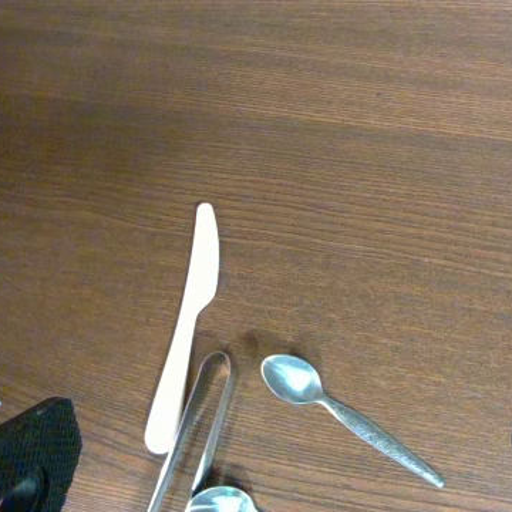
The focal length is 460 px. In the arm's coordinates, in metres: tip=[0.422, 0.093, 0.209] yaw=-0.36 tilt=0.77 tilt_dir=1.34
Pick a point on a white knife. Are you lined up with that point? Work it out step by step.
White knife: at (199, 293)
Spot straight below the gripper: (340, 407)
Gap right in the image ≈ -0.100 m
Gap up in the image ≈ 0.078 m
Image right, in the arm's axes = (cos(yaw), sin(yaw)) = (cos(-0.36), sin(-0.36)) = (0.936, -0.352)
Image up, in the arm's axes = (-sin(yaw), cos(yaw)) = (0.352, 0.936)
Move = gap right × image right + gap up × image up = -0.100 × (0.936, -0.352) + 0.078 × (0.352, 0.936) = (-0.066, 0.108) m
Goal = tip + move = (0.422, 0.093) + (-0.066, 0.108) = (0.356, 0.201) m
Distance to move = √((-0.066)² + 0.108²) = 0.127 m
Lined up (within 0.02 m)? 0.127 ≥ 0.02, so no
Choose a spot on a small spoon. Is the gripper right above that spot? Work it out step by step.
Small spoon: at (290, 376)
Spot straight below the gripper: (340, 407)
Gap right in the image ≈ -0.032 m
Gap up in the image ≈ 0.019 m
Image right, in the arm's axes = (cos(yaw), sin(yaw)) = (cos(-0.36), sin(-0.36)) = (0.936, -0.352)
Image up, in the arm's axes = (-sin(yaw), cos(yaw)) = (0.352, 0.936)
Move = gap right × image right + gap up × image up = -0.032 × (0.936, -0.352) + 0.019 × (0.352, 0.936) = (-0.023, 0.029) m
Goal = tip + move = (0.422, 0.093) + (-0.023, 0.029) = (0.399, 0.122) m
Distance to move = √((-0.023)² + 0.029²) = 0.037 m
Lined up (within 0.02 m)? 0.037 ≥ 0.02, so no
